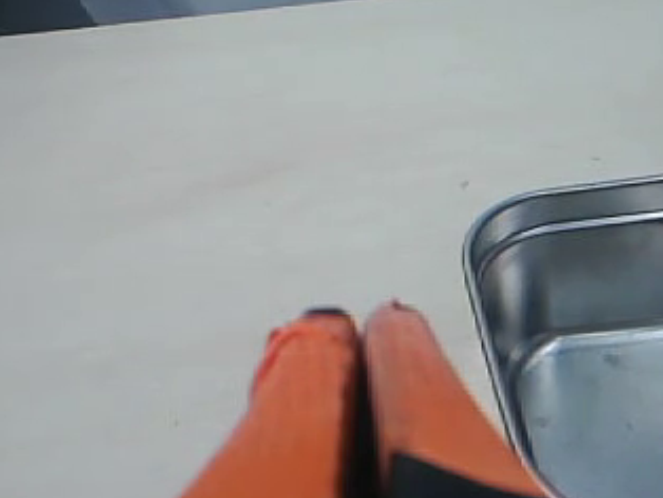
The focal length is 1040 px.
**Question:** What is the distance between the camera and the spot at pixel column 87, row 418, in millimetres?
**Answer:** Looks like 394 millimetres.

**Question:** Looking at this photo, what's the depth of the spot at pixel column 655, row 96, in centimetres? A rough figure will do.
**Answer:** 53 centimetres from the camera.

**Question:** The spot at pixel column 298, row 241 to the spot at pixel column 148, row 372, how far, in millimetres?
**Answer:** They're about 92 millimetres apart.

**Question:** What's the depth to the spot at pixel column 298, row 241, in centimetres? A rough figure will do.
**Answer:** That's 46 centimetres.

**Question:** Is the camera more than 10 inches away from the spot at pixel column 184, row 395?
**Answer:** yes

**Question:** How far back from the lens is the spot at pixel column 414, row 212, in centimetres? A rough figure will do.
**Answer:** I'd estimate 47 centimetres.

